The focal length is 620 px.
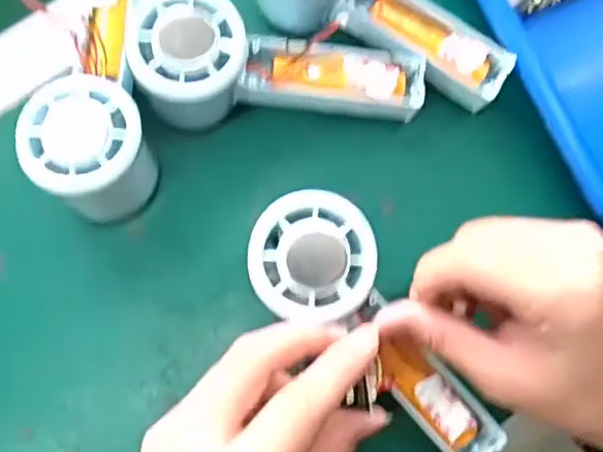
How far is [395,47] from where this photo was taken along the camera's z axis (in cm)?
32.5

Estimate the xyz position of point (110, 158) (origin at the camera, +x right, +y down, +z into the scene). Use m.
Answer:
(-0.088, -0.031, 0.285)

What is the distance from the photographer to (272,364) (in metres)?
0.248

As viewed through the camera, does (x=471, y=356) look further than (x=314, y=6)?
No

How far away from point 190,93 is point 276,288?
10.2 centimetres

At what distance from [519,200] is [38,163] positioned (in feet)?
0.819

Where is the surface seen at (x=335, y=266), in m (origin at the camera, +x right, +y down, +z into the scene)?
(0.015, 0.018, 0.281)

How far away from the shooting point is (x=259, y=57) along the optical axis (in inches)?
12.78

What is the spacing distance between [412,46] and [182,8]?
0.120m

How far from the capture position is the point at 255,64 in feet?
1.064

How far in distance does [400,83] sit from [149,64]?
0.128m

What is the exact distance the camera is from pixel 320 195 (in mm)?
287

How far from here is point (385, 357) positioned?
298 millimetres

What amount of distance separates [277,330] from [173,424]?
0.184 feet

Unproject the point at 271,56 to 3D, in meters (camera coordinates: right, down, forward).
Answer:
(-0.016, -0.090, 0.325)

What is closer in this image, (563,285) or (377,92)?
(563,285)

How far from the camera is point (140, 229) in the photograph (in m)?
0.343

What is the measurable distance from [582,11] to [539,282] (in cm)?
19.8

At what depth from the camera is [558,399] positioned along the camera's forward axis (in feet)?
0.833

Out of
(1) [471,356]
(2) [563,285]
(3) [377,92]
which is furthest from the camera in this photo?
(3) [377,92]

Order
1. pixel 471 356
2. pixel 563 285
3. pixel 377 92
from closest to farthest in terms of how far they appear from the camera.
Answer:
pixel 563 285, pixel 471 356, pixel 377 92

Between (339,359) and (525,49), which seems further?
(525,49)

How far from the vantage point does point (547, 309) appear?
23.7 cm
